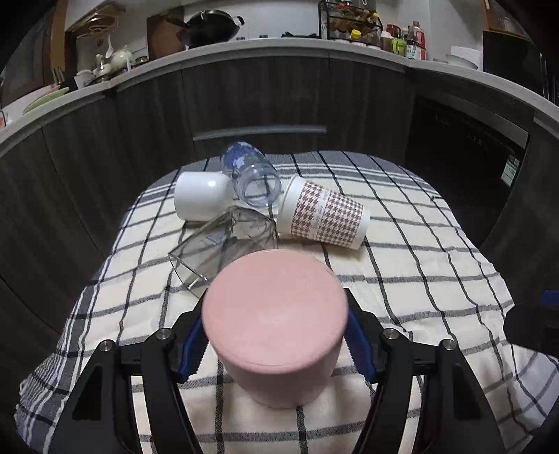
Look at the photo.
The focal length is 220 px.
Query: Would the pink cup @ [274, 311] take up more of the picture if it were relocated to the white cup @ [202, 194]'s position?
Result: no
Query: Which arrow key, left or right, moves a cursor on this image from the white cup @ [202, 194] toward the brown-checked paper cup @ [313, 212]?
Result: right
